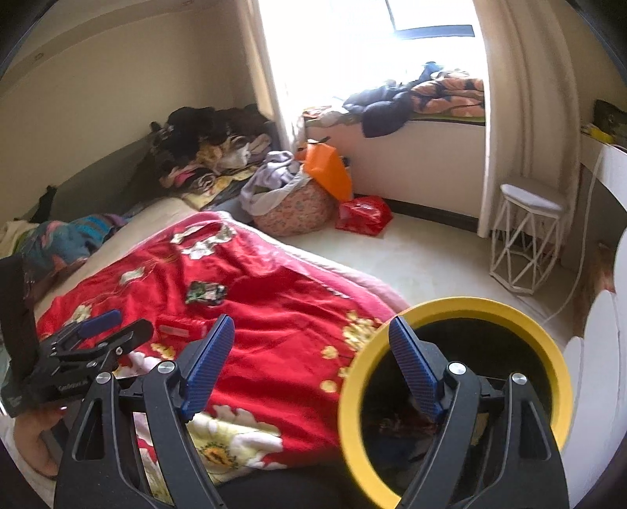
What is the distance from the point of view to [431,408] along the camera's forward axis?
0.065m

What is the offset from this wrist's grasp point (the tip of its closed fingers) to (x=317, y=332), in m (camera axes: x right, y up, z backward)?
(0.006, -0.061, -0.170)

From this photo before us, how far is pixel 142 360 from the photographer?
263 mm

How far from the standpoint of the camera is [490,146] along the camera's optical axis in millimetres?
728

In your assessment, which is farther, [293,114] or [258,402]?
[293,114]

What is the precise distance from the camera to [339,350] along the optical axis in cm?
27.2

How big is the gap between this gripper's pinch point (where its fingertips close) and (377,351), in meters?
0.140

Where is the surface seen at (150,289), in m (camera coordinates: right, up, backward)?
(-0.364, -0.074, -0.449)

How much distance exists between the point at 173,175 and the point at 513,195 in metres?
1.991

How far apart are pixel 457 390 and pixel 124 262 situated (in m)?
0.887

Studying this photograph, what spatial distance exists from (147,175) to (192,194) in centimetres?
65.9

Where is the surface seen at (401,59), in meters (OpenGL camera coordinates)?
(0.605, 1.338, -1.128)

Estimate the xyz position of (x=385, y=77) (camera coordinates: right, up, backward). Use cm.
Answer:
(52.0, 126.4, -128.0)

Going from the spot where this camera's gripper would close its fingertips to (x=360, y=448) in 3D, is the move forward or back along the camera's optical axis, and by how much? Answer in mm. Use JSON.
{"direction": "forward", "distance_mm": 22}

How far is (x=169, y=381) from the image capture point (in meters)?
0.067

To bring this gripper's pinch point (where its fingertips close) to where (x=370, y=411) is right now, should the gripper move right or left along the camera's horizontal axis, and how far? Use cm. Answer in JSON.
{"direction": "right", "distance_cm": 6.6}

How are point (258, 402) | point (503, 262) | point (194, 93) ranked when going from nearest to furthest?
1. point (258, 402)
2. point (503, 262)
3. point (194, 93)

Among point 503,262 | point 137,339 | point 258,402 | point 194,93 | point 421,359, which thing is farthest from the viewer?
point 194,93

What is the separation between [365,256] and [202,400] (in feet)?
4.099

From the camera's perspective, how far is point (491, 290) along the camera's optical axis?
2.781 ft

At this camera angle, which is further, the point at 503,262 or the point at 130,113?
the point at 130,113

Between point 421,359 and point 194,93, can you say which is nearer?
point 421,359

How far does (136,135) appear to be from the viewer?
1.612 meters

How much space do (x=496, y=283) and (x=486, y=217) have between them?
313 mm

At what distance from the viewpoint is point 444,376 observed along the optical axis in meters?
0.071

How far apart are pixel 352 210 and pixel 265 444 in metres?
1.423

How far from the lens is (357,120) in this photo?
1.388 metres
